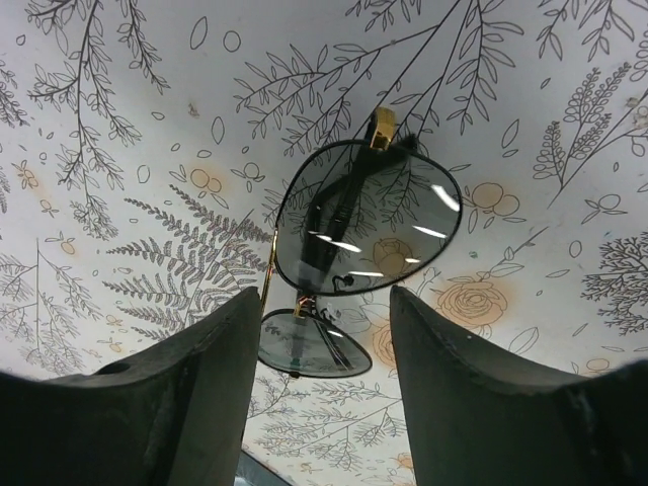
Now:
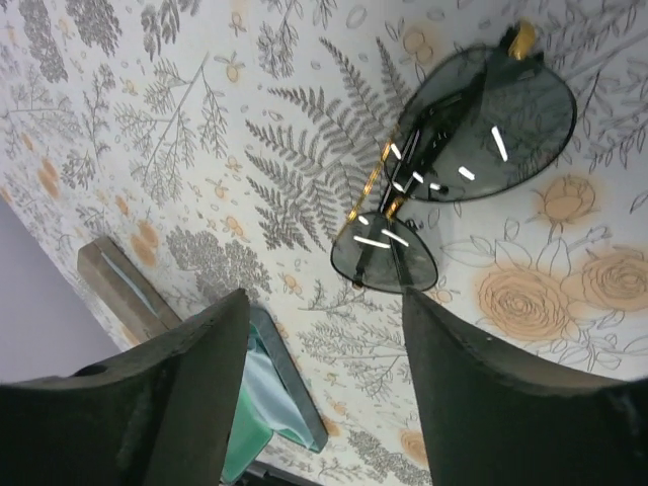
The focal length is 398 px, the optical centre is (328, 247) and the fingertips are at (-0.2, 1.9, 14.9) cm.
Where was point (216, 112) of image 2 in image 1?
[72, 284]
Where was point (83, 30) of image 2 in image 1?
out of view
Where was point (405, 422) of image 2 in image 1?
[389, 479]
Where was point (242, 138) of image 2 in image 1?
[108, 297]
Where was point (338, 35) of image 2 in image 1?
[137, 192]
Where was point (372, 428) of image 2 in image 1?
out of view
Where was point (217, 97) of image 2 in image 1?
[66, 271]
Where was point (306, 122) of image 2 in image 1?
[153, 266]
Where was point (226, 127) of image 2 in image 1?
[88, 292]
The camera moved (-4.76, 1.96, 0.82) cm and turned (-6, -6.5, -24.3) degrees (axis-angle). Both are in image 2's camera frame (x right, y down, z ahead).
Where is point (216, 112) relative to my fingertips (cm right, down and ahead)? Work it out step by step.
In image 1: (72, 284)
Lens distortion: small
Without the rotation = (72, 284) rotated by (6, 6.5, 24.3) degrees = (144, 149)
Shift in x = 144 - 216 = -72 px
Pixels from centre = 144 - 328 = -184 px
Depth = (focal length * move right - pixels from centre * move ahead) / shift = (398 * (-4.76) - (-184) * 0.82) / (-72) = (-1894.48 - (-150.88)) / (-72) = -1743.6 / (-72) = 24.2 cm
Right of the camera = (x - centre x) * depth / focal length = (216 - 328) * 24.2 / 398 = -6.8 cm
Down from the camera = (y - centre y) * depth / focal length = (112 - 247) * 24.2 / 398 = -8.2 cm
From the fingertips = (right, down, depth) - fingertips = (-6.8, -8.2, 24.2) - (-0.2, 1.9, 14.9) = (-6.6, -10.1, 9.3) cm
Is that point where the fingertips would close? no
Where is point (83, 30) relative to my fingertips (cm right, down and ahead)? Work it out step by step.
In image 1: out of view, so can't triangulate
Depth ~ 27.3 cm
Right of the camera ~ -17.0 cm
Down from the camera ~ -15.1 cm
From the fingertips = (right, down, depth) - fingertips = (-17.0, -15.1, 27.3) - (-0.2, 1.9, 14.9) = (-16.8, -17.0, 12.4) cm
Is that point where the fingertips would close? no
